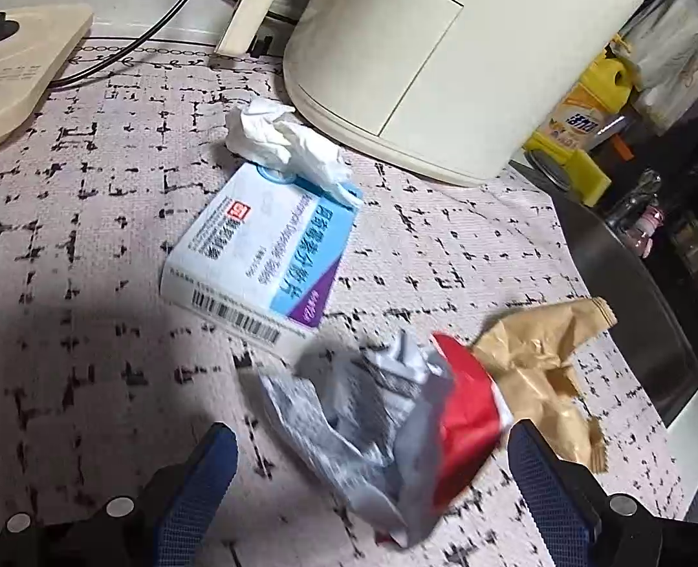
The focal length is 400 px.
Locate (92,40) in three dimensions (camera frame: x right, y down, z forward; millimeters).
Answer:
(-231, -224, 251)

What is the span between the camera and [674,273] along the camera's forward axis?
494 millimetres

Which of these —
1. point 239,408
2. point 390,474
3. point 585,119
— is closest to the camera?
point 390,474

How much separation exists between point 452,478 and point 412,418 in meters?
0.022

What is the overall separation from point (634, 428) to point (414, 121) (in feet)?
0.928

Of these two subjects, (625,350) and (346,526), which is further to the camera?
(625,350)

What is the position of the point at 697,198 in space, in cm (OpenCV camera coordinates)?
(69.0, -19.3, 55.6)

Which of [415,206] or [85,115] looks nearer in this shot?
[85,115]

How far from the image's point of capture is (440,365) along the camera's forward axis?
106 millimetres

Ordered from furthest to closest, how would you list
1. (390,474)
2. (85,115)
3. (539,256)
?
1. (539,256)
2. (85,115)
3. (390,474)

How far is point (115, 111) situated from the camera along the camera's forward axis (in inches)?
8.14

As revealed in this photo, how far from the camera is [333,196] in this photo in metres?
0.193

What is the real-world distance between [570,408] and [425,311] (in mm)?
93

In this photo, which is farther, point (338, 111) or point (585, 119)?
point (585, 119)

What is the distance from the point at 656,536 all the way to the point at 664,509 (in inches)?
10.78

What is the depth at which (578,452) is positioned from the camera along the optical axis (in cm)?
15.1

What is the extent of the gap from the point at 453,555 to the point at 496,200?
294 millimetres

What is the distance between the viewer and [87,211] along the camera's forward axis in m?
0.157

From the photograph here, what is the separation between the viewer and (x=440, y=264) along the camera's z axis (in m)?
0.248

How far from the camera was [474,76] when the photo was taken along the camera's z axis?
0.226 m

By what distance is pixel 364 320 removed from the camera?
190 millimetres

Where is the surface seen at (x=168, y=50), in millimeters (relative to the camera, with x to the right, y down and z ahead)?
(-161, -211, 284)

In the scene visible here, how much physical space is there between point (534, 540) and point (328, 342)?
0.142m
